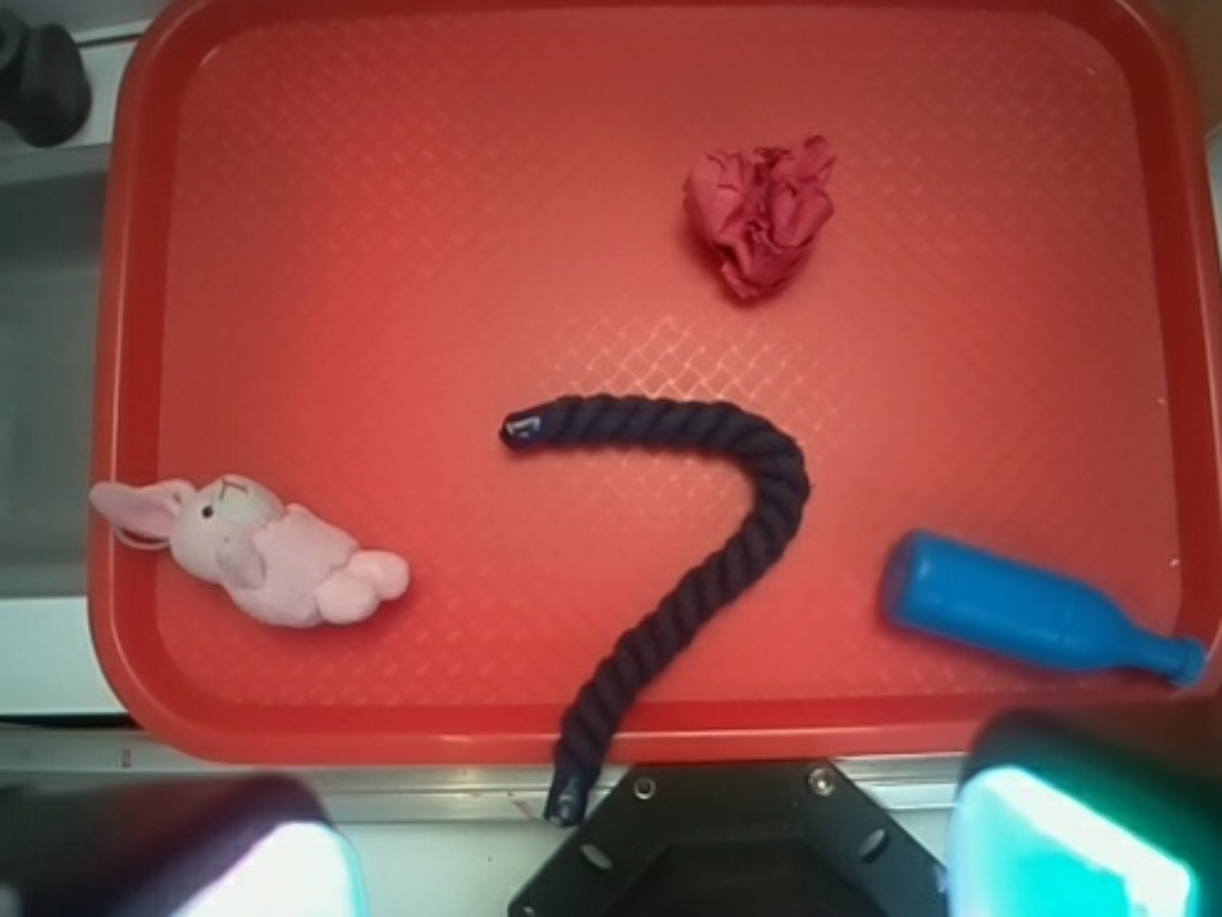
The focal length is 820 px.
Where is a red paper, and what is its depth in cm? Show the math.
Pixel: (762, 213)
Edges: (754, 149), (778, 290)
Apparent span = √((778 - 754)² + (290 - 149)²) = 143 px
Real span ≈ 5.1 cm
Depth = focal length × real span / apparent span = 820 × 5.1 / 143 = 29.2 cm
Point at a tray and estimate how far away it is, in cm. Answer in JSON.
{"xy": [415, 161], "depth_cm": 29.9}
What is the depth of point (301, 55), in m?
0.30
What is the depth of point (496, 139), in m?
0.30
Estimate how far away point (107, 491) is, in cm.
26.8
